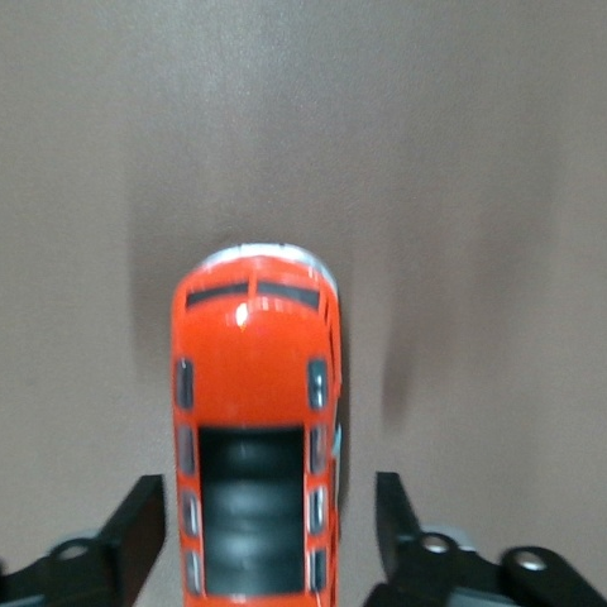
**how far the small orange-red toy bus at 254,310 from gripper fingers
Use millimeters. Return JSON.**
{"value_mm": 69}

